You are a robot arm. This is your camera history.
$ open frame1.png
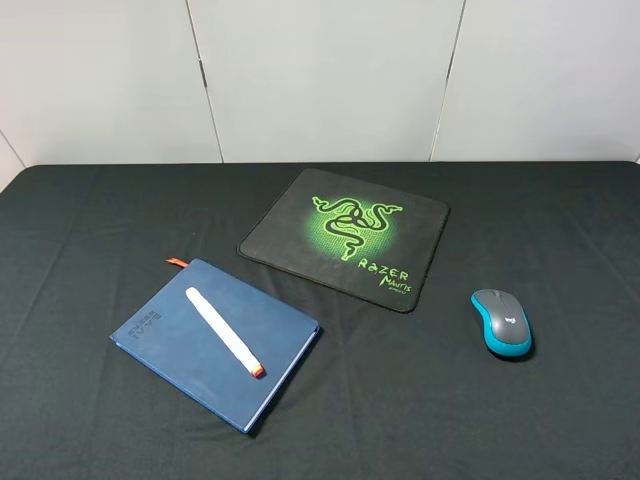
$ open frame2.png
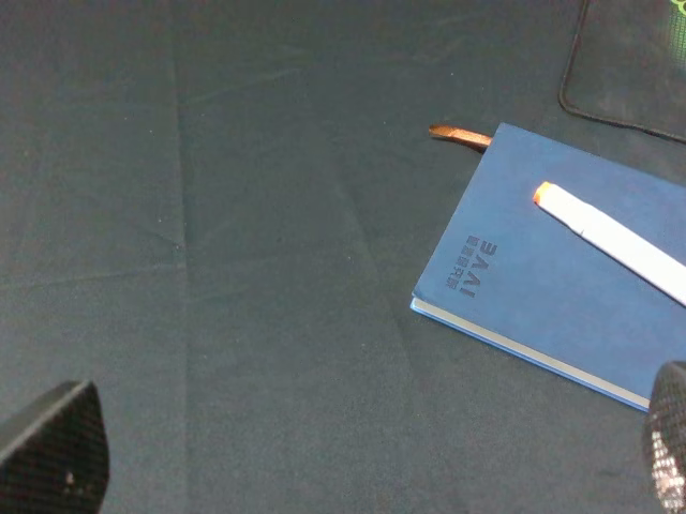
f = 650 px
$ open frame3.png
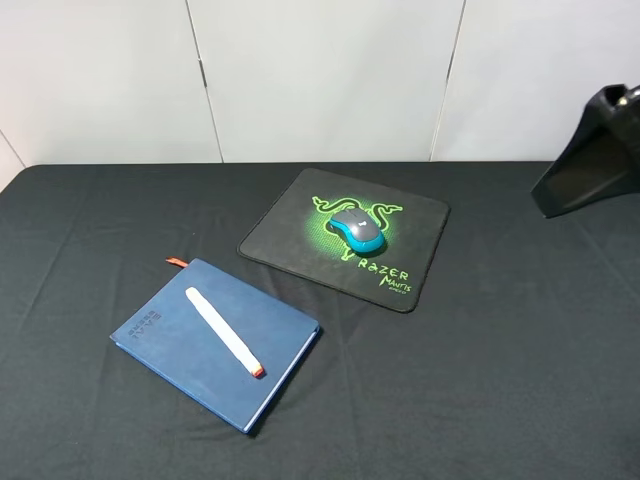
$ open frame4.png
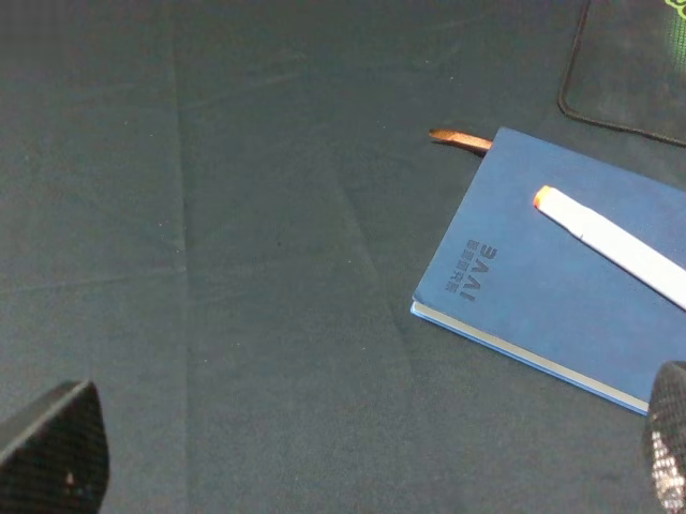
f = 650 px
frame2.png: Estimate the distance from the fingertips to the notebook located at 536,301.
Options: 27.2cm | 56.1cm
27.2cm

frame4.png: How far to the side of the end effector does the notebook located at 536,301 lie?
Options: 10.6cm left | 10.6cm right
10.6cm right

